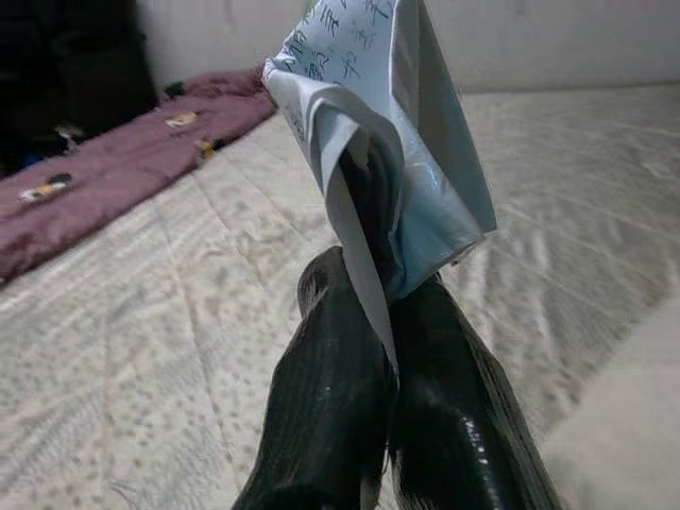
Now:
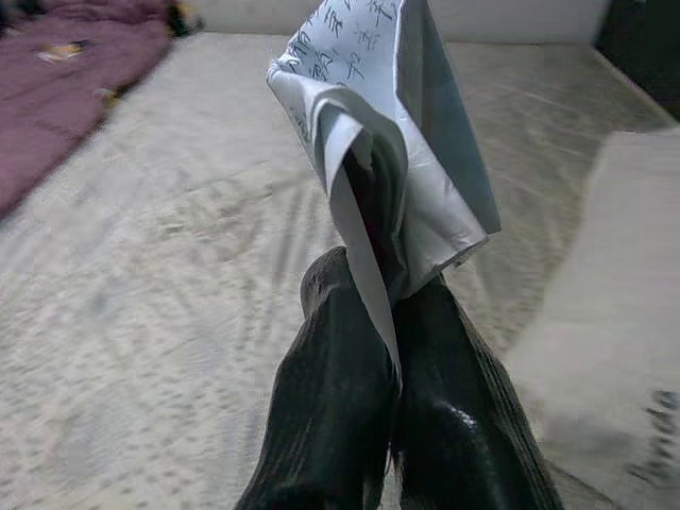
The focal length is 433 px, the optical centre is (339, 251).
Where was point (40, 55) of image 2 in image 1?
[167, 122]
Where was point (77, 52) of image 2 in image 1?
[196, 118]
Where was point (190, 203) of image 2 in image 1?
[239, 231]
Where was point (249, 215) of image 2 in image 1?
[288, 243]
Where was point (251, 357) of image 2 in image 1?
[236, 380]
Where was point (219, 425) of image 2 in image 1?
[172, 451]
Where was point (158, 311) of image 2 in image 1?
[167, 324]
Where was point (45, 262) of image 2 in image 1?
[95, 275]
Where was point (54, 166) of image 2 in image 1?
[141, 200]
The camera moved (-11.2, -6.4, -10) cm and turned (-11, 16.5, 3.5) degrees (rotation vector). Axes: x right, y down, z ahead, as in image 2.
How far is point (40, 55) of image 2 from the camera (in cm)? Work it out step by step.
In image 1: (167, 122)
Lens distortion: small
With the camera's turn undone = (167, 122) rotated by (11, -16.5, -3.5) degrees = (-41, 6)
Parallax in x = -41 - 40 = -81 px
Pixels from centre = -41 - 339 = -380 px
Depth = (focal length * move right - pixels from centre * move ahead) / parallax = (433 * (-11.2) - (-380) * (-10)) / (-81) = (-4849.6 - 3800) / (-81) = -8649.6 / (-81) = 106.8 cm
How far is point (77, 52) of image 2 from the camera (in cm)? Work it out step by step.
In image 1: (196, 118)
Lens distortion: small
With the camera's turn undone = (196, 118) rotated by (11, -16.5, -3.5) degrees = (2, 3)
Parallax in x = 2 - 77 = -75 px
Pixels from centre = 2 - 339 = -337 px
Depth = (focal length * move right - pixels from centre * move ahead) / parallax = (433 * (-11.2) - (-337) * (-10)) / (-75) = (-4849.6 - 3370) / (-75) = -8219.6 / (-75) = 109.6 cm
